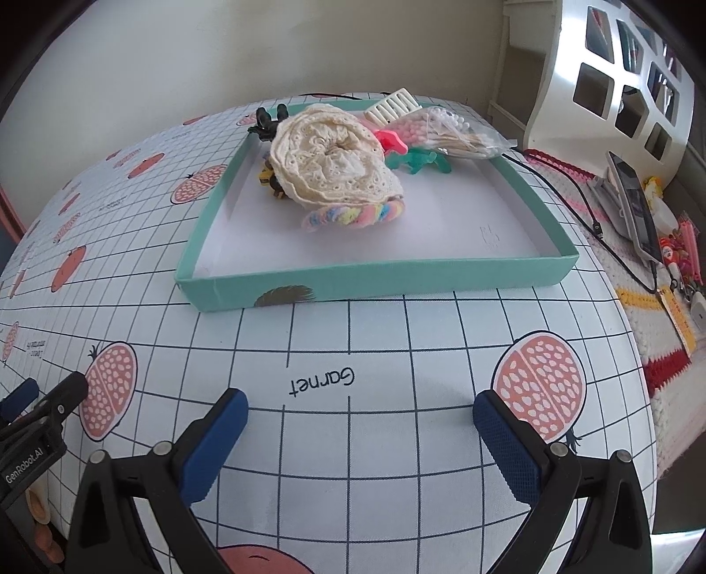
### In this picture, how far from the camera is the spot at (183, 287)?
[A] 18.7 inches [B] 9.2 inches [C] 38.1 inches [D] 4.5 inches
D

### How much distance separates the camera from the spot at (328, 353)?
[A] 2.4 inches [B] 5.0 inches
B

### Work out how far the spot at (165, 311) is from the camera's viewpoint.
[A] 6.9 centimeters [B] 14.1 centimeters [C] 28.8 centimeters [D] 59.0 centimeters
B

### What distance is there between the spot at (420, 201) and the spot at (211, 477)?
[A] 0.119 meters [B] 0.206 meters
B

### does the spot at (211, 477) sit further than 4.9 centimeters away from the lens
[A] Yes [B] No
A

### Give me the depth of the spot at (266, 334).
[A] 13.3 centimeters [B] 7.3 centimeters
A

